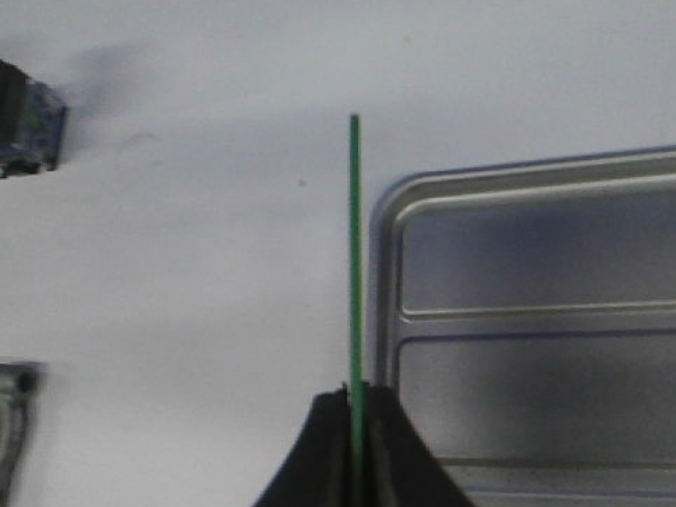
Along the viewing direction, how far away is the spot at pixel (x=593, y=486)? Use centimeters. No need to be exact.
About 19 centimeters.
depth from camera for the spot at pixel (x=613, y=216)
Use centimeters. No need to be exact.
About 22 centimeters.
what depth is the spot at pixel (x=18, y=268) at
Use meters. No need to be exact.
About 0.29 meters.
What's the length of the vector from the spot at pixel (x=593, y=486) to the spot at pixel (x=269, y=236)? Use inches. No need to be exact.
About 5 inches.
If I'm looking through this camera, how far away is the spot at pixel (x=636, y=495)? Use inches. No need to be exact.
About 7 inches.
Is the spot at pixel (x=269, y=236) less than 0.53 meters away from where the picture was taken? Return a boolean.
True
